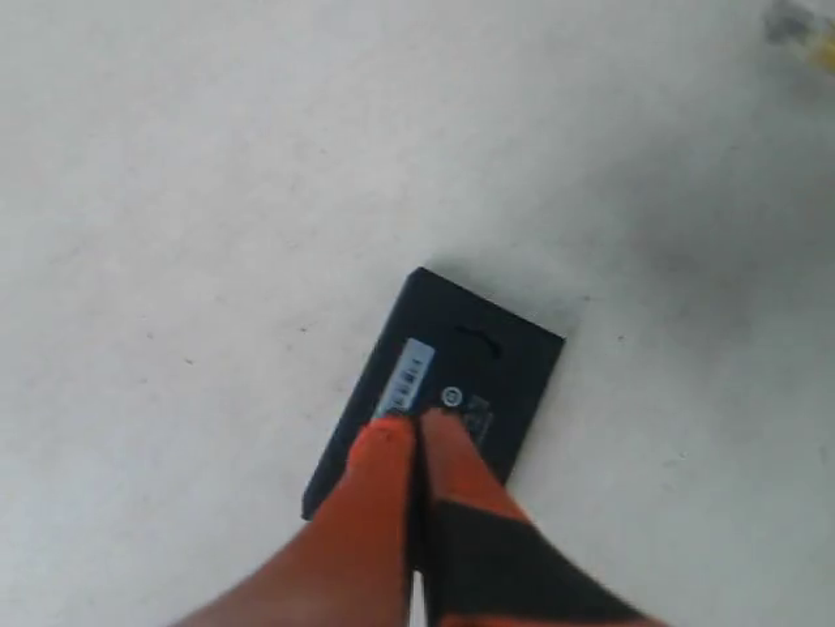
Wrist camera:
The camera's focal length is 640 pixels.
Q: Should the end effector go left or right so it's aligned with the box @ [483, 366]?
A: In the photo, the box @ [483, 366] is found to the right of the gripper.
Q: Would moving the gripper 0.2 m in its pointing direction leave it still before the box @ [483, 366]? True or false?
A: false
